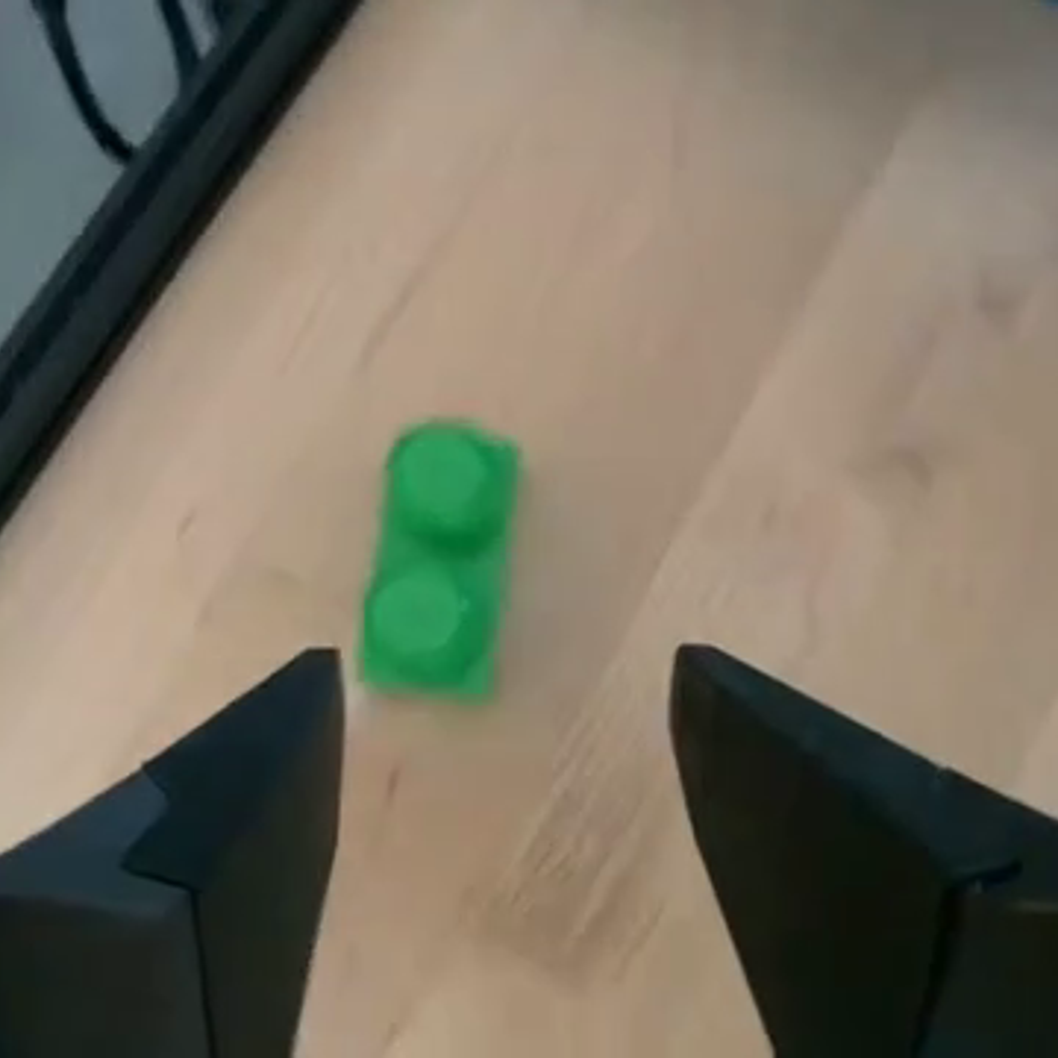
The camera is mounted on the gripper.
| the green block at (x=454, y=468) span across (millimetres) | 31 |
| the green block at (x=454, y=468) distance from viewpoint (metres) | 0.21 |
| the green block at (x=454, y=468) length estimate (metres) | 0.06 |
